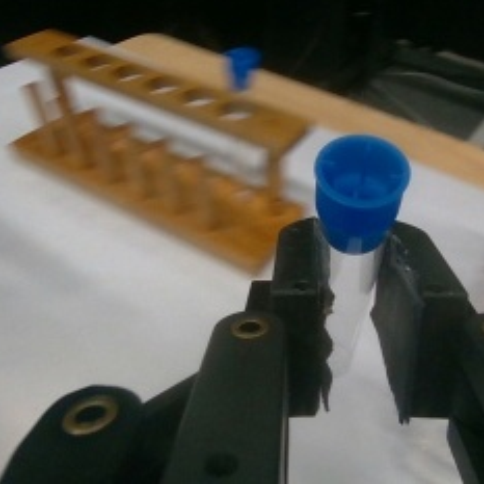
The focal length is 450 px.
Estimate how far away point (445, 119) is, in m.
1.669
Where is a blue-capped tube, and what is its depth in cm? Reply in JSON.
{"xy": [362, 167], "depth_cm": 7.1}
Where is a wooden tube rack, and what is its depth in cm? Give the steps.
Location: (227, 214)
Endpoints: (33, 108), (284, 197)
Size in pixels = √((284 - 33)² + (197 - 108)²) = 266 px
Actual size ≈ 19.5 cm
Depth = focal length · actual size / size in pixels = 450 · 19.5 / 266 = 33.0 cm
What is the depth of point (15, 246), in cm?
30.3
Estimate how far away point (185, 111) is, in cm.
28.1
